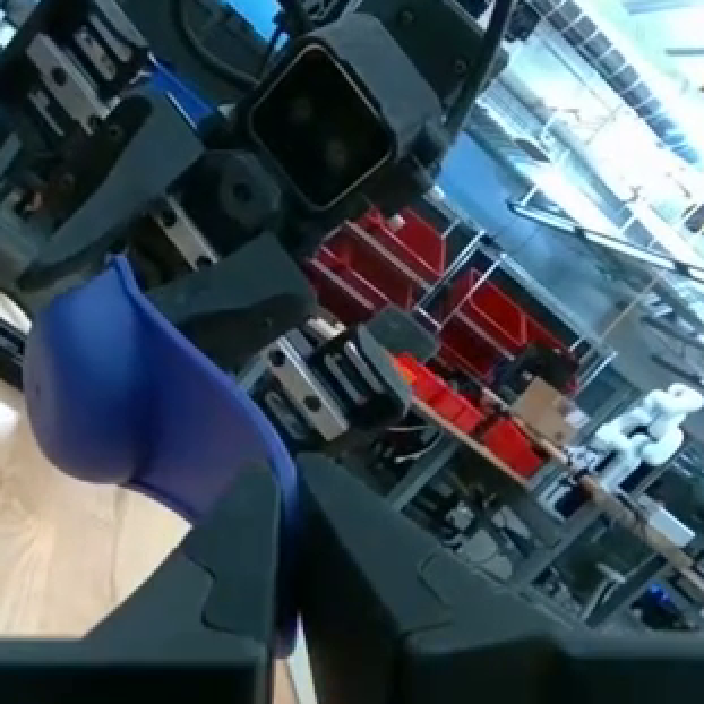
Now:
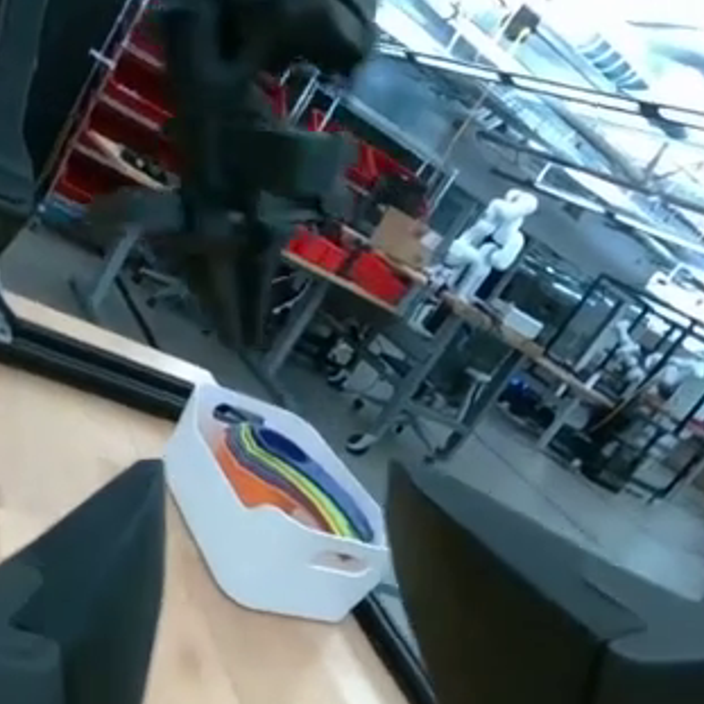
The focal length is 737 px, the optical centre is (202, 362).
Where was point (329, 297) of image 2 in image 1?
[458, 457]
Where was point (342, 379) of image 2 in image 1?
[458, 544]
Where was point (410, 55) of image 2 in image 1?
[580, 230]
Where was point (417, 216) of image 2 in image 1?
[565, 391]
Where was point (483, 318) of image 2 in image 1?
[625, 512]
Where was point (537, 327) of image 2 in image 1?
[688, 534]
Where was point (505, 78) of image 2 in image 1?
[681, 268]
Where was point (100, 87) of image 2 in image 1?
hidden
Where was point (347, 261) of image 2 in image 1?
[483, 424]
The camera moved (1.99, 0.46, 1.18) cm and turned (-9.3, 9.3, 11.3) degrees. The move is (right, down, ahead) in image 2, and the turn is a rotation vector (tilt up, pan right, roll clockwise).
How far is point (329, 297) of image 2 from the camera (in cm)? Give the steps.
Same point in image 1: (458, 457)
Lens distortion: small
Corrected for the turn = (458, 457) rotated by (9.3, -9.3, -11.3) degrees = (331, 298)
Shift in x = 331 - 329 = 2 px, too small to triangulate
Depth ~ 402.0 cm
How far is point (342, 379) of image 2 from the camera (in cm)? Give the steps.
Same point in image 1: (458, 544)
Lens distortion: small
Corrected for the turn = (458, 544) rotated by (9.3, -9.3, -11.3) degrees = (344, 378)
Shift in x = 344 - 342 = 2 px, too small to triangulate
Depth ~ 445.7 cm
